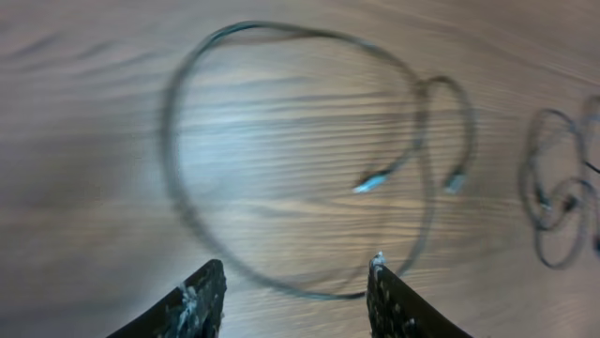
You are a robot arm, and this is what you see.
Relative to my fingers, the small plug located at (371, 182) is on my right.
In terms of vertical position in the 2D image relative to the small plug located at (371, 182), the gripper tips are further down.
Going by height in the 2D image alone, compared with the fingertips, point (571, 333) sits lower.
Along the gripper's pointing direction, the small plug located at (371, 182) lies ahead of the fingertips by 22.0 cm.
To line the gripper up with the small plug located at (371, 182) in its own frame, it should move 7.7 cm to the right and 8.6 cm down.
